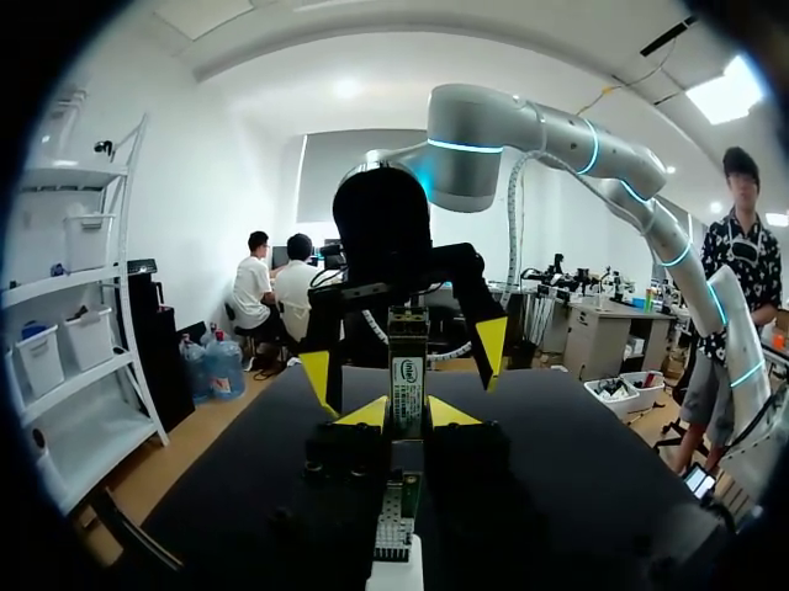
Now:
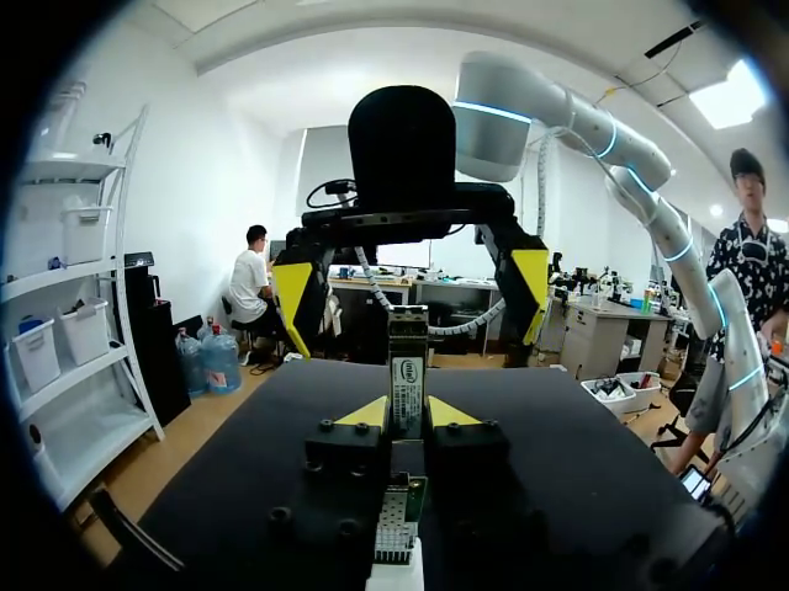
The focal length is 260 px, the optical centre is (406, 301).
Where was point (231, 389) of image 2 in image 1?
[235, 395]
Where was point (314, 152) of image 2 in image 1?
[315, 158]
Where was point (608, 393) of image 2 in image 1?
[611, 393]
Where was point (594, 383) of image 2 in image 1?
[598, 383]
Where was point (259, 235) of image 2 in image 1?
[261, 241]
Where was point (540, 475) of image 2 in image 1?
[540, 475]
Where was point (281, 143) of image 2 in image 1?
[282, 149]
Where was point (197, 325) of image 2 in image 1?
[201, 331]
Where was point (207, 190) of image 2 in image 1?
[209, 197]
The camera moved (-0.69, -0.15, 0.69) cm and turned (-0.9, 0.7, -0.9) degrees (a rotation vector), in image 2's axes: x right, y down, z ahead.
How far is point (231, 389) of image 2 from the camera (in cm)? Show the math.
Same point in image 1: (235, 395)
Lens distortion: too large to triangulate
Depth by eye ≈ 148.6 cm
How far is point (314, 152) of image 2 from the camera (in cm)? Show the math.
Same point in image 1: (315, 158)
Lens distortion: too large to triangulate
Depth by eye ≈ 267.2 cm
